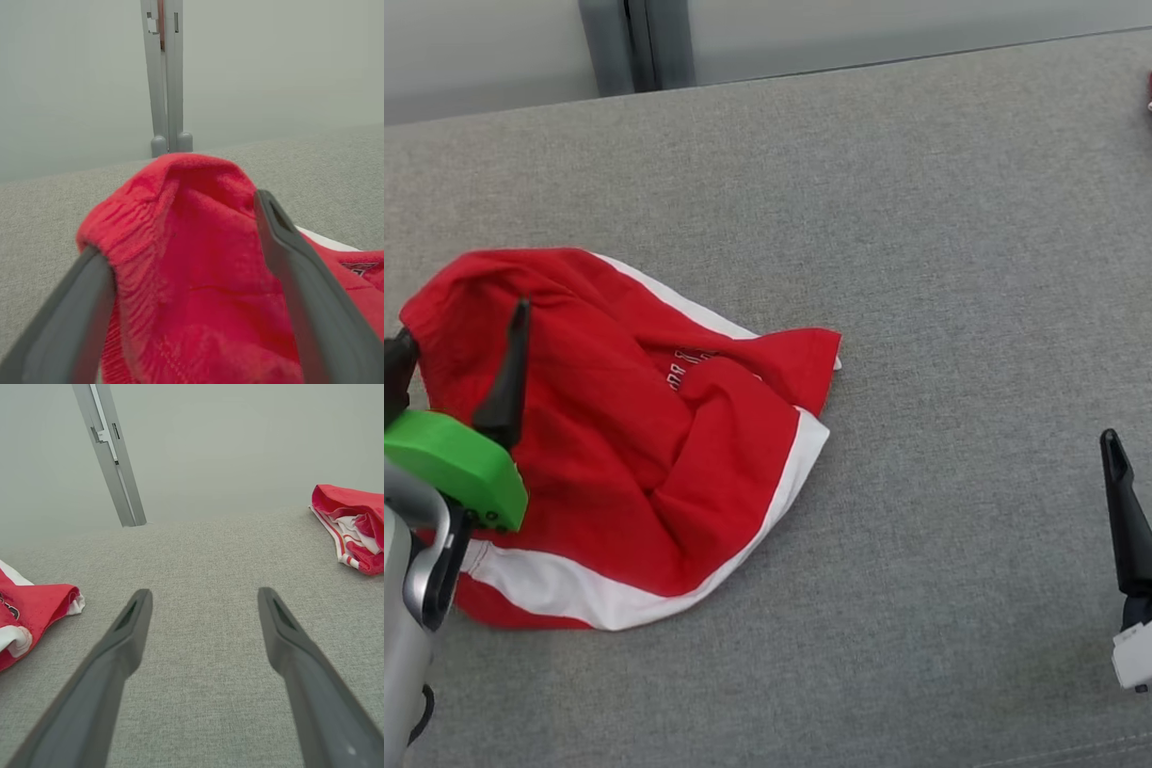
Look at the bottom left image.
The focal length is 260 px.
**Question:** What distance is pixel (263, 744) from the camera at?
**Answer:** Maybe 0.153 meters.

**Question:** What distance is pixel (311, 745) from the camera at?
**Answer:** Maybe 0.060 meters.

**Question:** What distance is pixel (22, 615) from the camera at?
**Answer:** Maybe 0.237 meters.

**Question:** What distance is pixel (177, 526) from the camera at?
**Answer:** Maybe 0.415 meters.

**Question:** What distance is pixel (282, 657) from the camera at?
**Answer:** Maybe 0.083 meters.

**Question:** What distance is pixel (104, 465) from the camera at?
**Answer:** Maybe 0.679 meters.

